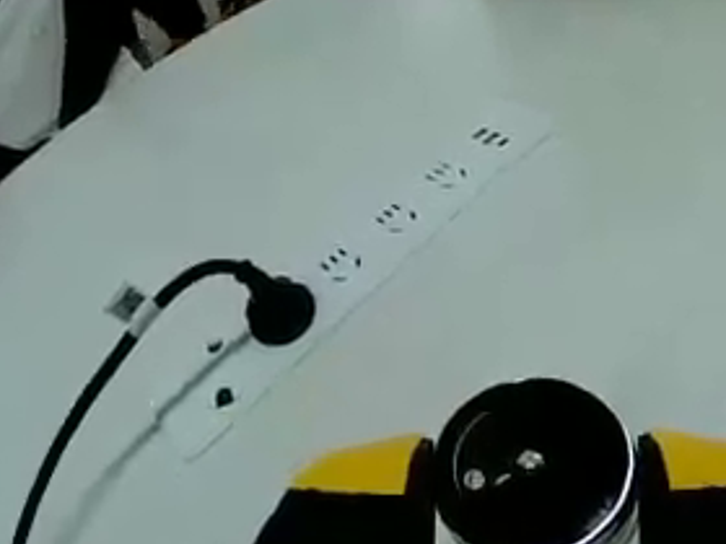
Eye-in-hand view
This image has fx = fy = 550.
From the look of it, the surface at (665,452) is 4 inches from the camera.
Between the surface at (76,185) and the surface at (633,79), the object deeper in the scene is the surface at (76,185).
From the look of it, the surface at (530,161) is 12 inches from the camera.
From where the picture was taken, the surface at (475,312) is about 10 inches away.
The distance separating the surface at (159,516) and the surface at (530,161) is roughly 11 inches.
The distance between the lens and the surface at (159,516) is 9 inches.
The surface at (646,281) sits 9 inches from the camera.
